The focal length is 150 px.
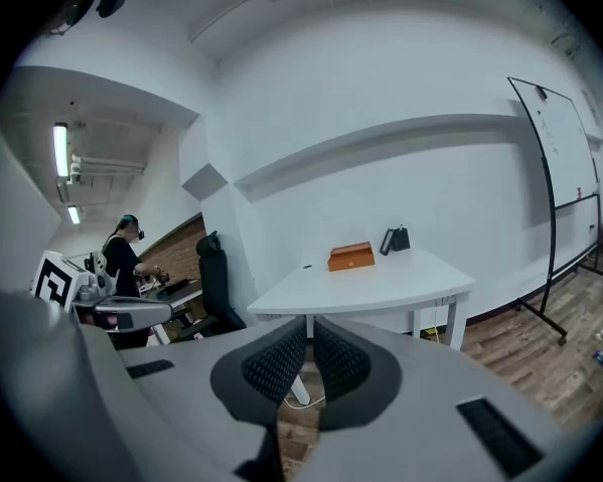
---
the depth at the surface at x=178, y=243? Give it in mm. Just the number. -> 1841
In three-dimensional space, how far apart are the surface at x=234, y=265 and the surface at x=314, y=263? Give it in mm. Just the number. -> 689
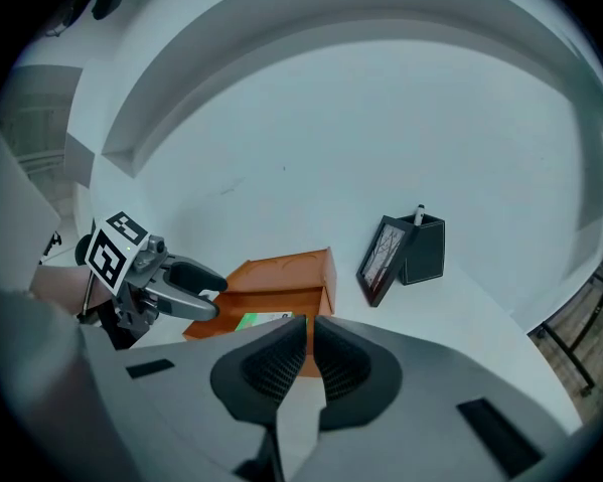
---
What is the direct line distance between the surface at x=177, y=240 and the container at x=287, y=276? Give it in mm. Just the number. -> 520
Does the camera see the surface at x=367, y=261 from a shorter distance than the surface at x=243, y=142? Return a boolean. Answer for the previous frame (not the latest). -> true
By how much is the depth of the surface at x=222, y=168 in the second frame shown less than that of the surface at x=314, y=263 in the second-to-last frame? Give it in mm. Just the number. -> 739
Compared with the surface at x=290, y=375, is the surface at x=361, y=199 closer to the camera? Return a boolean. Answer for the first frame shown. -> false
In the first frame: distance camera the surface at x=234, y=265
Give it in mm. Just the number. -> 1246
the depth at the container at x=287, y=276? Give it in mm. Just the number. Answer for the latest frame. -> 318
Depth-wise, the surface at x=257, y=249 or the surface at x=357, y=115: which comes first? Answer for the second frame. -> surface at x=357, y=115
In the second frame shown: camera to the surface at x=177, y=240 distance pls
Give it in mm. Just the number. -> 525
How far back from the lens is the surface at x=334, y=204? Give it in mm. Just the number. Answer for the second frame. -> 345
